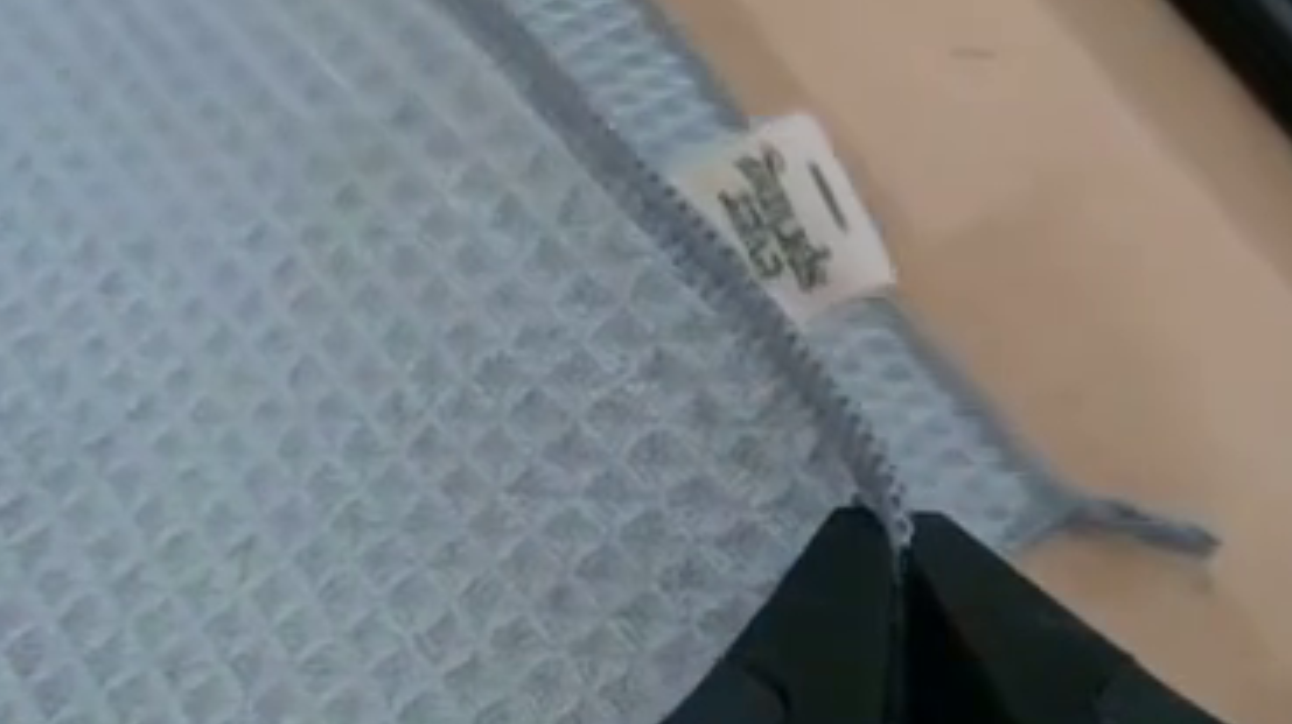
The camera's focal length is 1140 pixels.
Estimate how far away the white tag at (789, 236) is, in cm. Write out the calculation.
Physical size ≈ 4.3 cm
Opposite edges: (735, 133), (827, 306)
Size in the image = sqrt((827 - 735)^2 + (306 - 133)^2) = 196 px
Depth = focal length * physical size / size in the image = 1140 * 4.3 / 196 = 25.0 cm
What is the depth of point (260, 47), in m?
0.22
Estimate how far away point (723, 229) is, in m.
0.23
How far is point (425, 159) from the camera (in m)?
0.21
